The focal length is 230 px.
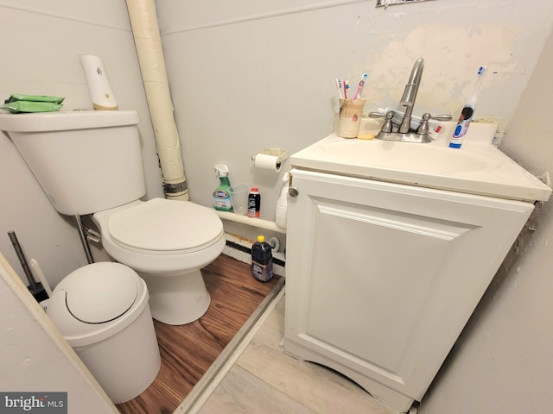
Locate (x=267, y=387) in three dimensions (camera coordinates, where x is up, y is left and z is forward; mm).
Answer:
(-633, 32, 812)

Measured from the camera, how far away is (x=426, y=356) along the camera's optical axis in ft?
2.01

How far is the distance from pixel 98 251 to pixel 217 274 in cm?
58

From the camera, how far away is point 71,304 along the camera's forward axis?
599 millimetres

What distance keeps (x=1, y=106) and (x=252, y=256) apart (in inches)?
43.4

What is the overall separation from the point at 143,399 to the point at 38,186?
90 cm

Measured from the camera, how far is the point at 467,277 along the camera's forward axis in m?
0.49

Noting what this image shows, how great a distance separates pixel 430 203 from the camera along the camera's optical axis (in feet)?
1.52

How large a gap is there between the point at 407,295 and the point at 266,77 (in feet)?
3.08

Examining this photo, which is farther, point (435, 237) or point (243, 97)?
point (243, 97)

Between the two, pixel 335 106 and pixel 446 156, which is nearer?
pixel 446 156

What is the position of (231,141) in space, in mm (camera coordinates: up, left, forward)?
(335, 230, 1178)

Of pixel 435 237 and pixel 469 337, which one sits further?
pixel 469 337

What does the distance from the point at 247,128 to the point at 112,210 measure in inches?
27.4

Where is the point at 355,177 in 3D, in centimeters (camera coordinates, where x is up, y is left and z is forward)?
(7, -18, 53)

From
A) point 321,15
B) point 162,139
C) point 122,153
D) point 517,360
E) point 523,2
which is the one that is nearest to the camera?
point 517,360

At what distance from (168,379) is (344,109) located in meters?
1.12

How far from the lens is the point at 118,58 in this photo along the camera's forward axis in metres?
1.07

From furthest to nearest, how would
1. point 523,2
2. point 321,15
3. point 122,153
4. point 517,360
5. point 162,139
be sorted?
point 162,139 → point 122,153 → point 321,15 → point 523,2 → point 517,360

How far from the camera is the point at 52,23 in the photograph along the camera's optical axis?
857 mm

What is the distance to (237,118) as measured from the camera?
111 centimetres

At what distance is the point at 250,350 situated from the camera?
0.92 m

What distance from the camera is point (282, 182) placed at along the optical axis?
1144 mm
